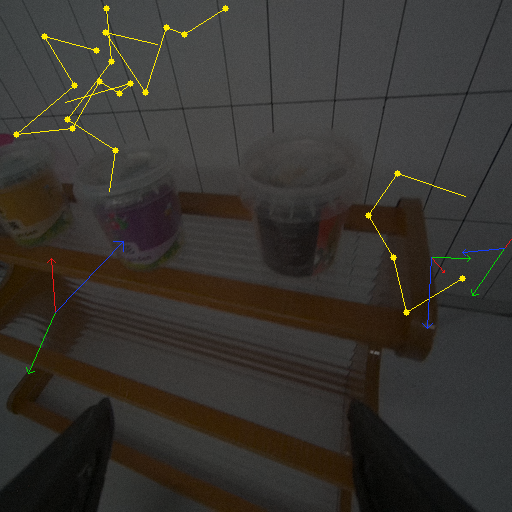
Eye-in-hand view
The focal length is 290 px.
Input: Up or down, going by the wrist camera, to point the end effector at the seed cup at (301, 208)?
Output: Up.
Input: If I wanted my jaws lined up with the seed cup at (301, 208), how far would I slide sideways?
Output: 3.5 cm right.
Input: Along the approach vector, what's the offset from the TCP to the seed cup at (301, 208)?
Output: 7.5 cm.
